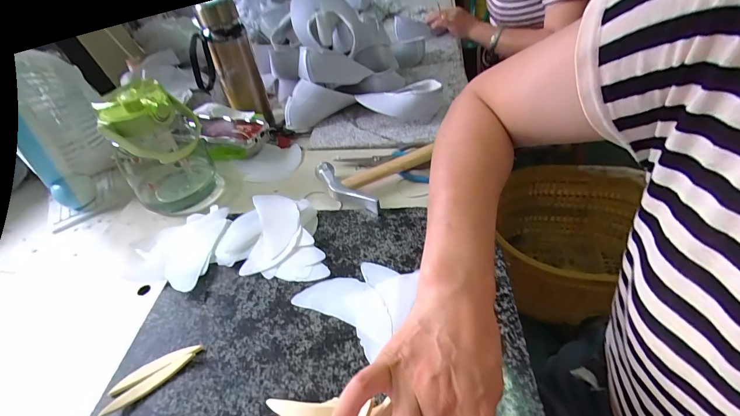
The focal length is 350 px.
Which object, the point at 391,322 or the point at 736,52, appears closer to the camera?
the point at 736,52

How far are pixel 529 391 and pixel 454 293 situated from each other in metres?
0.120

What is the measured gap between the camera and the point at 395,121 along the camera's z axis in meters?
0.626

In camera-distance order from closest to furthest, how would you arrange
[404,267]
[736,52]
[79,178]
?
1. [736,52]
2. [404,267]
3. [79,178]

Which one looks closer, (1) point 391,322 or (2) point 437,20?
(1) point 391,322

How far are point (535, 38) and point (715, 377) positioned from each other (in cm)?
93.1

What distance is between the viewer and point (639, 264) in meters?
0.246

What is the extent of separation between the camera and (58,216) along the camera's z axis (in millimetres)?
571

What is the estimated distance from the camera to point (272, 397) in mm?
303

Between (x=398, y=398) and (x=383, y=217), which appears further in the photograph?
(x=383, y=217)

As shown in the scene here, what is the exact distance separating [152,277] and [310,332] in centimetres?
22.1

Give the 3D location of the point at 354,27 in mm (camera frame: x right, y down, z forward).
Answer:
(-31, -367, 712)

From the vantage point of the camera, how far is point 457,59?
2.632 feet

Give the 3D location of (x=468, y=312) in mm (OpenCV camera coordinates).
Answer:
(68, 72, 244)

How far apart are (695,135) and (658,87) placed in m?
0.036

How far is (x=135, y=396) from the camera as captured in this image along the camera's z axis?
311 millimetres

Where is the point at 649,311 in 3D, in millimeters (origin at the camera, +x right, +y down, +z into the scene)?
(184, 68, 232)

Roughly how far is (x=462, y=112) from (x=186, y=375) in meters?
0.358

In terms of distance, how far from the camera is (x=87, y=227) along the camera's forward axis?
1.802 ft

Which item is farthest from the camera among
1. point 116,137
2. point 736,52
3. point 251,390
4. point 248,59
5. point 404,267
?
point 248,59

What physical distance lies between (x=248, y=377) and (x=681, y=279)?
13.14 inches

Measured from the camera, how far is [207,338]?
1.153ft

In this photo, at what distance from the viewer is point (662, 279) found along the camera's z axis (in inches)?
8.78
